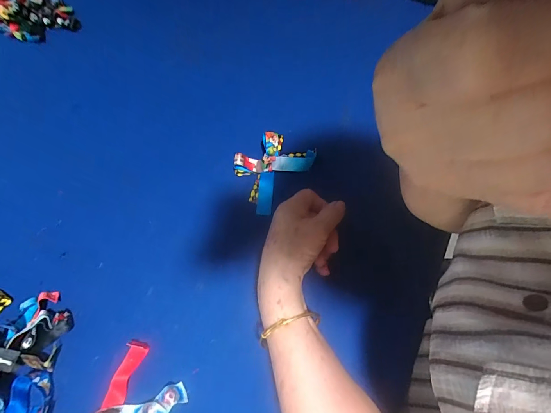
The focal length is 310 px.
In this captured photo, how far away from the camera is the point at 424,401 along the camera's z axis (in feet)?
1.03

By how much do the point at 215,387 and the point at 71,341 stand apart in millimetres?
169

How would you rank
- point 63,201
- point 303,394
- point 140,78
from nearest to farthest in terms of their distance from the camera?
point 303,394
point 63,201
point 140,78

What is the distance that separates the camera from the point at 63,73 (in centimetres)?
54.3

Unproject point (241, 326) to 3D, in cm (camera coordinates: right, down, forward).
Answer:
(-3.9, 13.8, 35.3)

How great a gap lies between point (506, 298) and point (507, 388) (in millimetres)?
64

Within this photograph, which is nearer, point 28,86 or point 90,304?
point 90,304

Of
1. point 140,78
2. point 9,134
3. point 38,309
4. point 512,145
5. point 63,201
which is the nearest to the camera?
point 512,145

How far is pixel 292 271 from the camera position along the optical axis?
303 millimetres

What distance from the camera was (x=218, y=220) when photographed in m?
0.42

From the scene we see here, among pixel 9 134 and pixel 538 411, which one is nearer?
pixel 538 411

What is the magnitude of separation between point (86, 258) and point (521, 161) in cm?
43.7

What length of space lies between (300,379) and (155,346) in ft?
0.57

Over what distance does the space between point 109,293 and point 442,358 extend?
0.35m

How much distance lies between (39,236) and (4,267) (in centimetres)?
5.0

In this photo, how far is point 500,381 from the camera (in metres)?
0.17

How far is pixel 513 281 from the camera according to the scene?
21.5 cm

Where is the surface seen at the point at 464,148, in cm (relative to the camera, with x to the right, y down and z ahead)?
(6.6, -2.0, 10.8)

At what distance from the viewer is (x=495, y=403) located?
0.531ft

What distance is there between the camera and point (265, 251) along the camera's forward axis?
1.077ft

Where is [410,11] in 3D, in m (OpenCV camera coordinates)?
(0.340, -0.490, 0.775)

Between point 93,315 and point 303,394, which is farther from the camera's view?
point 93,315

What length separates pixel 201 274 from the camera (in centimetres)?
37.6
